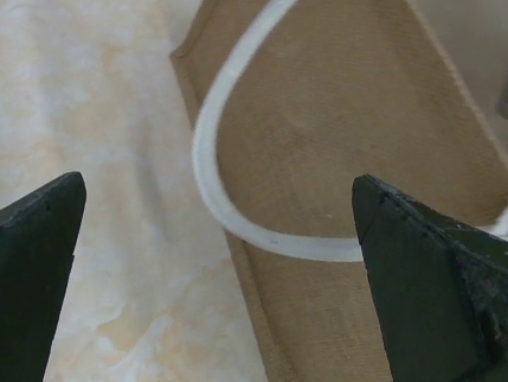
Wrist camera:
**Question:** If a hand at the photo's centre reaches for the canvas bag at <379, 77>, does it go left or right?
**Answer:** right

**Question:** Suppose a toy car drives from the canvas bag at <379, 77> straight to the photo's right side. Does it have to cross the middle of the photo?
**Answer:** no

